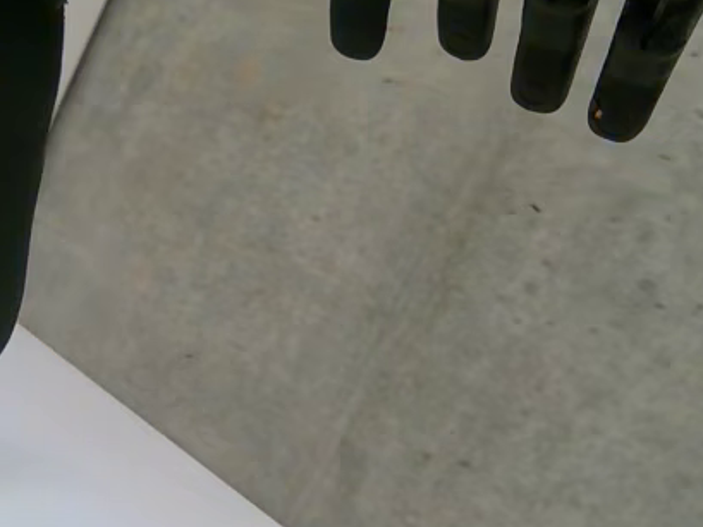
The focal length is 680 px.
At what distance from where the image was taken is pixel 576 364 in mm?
641

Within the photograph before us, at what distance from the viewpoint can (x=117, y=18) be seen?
926 millimetres

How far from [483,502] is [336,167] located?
38.9 cm

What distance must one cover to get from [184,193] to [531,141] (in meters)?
0.420

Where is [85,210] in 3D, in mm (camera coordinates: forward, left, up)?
(905, 359, 71)

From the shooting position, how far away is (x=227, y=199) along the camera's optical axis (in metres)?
0.818

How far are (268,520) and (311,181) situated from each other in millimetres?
382

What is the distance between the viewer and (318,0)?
2.646ft

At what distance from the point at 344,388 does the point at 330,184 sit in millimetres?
228

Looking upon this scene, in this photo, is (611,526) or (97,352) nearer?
(611,526)

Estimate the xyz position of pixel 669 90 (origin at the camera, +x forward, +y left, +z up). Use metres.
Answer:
(0.645, -0.297, 0.162)

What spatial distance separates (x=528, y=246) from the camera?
2.215 ft

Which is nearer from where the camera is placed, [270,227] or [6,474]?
[6,474]

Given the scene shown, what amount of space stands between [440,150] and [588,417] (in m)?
0.307

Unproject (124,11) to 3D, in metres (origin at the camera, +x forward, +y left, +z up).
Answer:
(0.923, 0.309, 0.343)

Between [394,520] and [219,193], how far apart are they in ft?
1.406

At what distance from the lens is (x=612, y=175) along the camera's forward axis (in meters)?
0.655

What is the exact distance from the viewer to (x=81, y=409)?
76.3 centimetres

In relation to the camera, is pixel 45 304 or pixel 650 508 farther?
pixel 45 304

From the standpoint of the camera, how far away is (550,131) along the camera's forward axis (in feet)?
2.239

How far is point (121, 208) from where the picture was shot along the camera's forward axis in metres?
0.881
